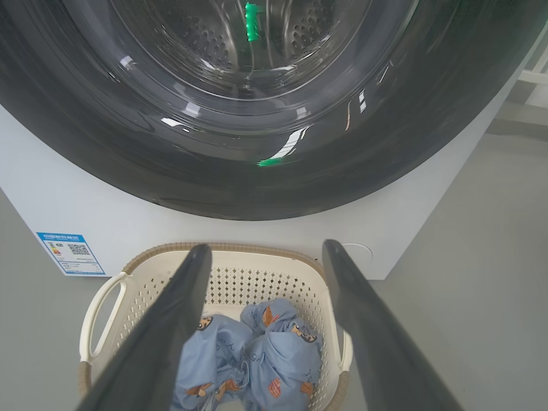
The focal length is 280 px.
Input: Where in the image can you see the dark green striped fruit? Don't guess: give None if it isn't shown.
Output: None
Input: Give a pixel on the basket, and its distance along the optical axis in mm. Don't guess: give None if it isn't shown.
Output: <247, 280>, 436 millimeters
Input: Work out how far the point at <456, 228> is from the camera's viewpoint.
Output: 660 millimeters
